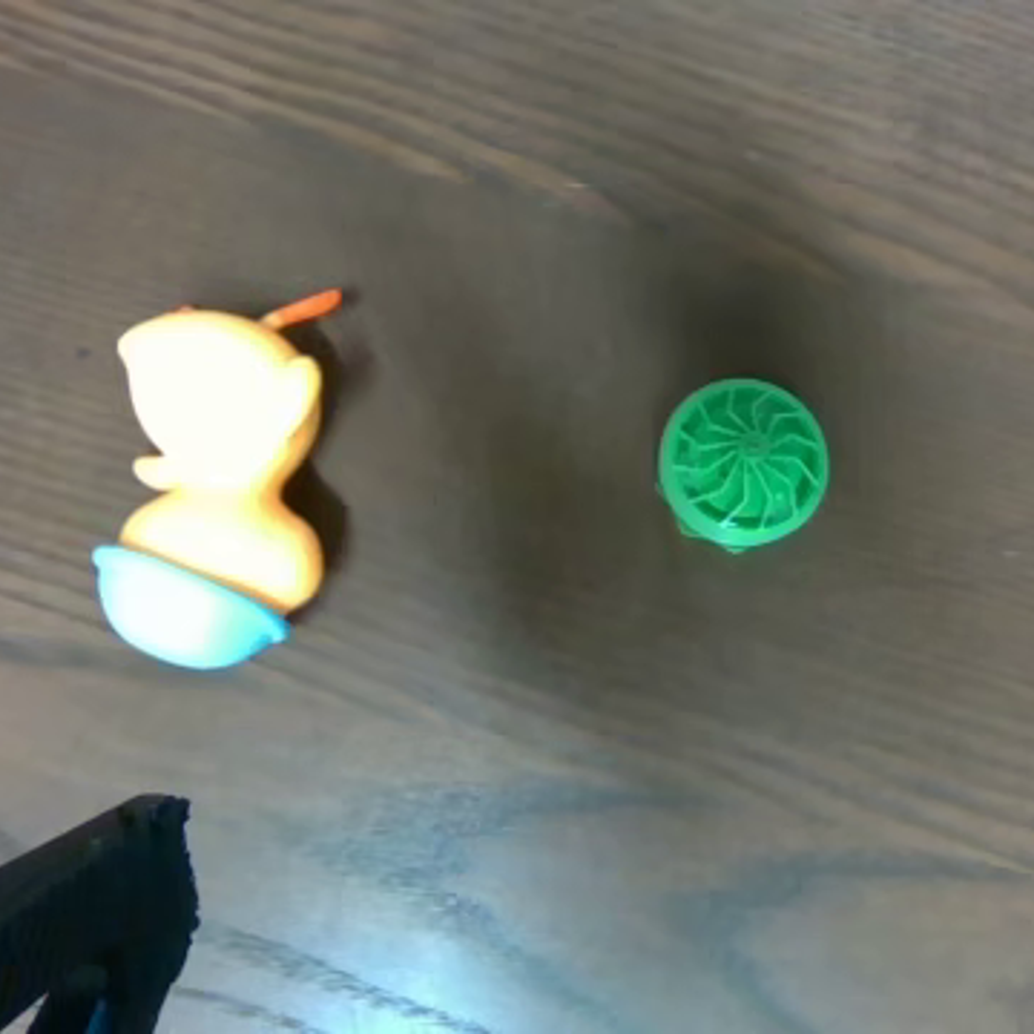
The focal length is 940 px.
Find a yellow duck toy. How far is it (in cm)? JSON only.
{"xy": [211, 570], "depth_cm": 24.8}
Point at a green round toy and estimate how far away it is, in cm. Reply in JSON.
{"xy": [742, 469], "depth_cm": 27.9}
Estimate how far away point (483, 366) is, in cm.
30.9
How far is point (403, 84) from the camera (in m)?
0.331
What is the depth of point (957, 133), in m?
0.342
